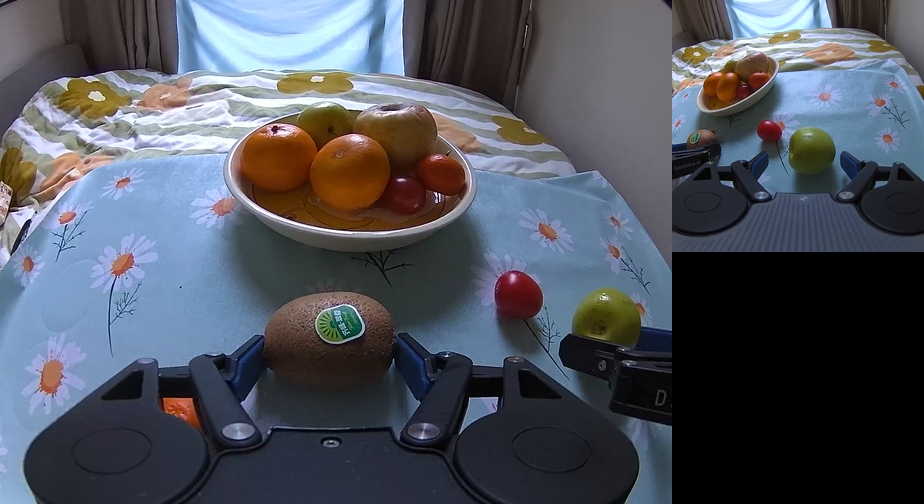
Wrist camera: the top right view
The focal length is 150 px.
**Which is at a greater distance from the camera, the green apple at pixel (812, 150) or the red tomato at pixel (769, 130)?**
the red tomato

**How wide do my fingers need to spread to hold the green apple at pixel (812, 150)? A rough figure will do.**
44 millimetres

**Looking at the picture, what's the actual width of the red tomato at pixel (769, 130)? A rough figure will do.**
37 millimetres

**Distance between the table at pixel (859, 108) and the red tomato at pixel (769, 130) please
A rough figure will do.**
145 millimetres

